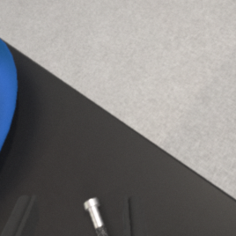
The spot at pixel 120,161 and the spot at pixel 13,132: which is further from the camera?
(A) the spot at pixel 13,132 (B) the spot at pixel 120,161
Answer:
A
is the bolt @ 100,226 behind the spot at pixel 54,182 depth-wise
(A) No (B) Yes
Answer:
A
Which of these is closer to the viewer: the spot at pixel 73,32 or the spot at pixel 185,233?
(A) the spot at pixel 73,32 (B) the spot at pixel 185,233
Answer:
B
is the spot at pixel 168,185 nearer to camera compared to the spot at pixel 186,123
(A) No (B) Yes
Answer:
B
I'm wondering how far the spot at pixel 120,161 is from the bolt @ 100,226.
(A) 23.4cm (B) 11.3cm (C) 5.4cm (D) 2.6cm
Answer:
C
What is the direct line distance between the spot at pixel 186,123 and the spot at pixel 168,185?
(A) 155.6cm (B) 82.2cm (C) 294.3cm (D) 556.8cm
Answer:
B
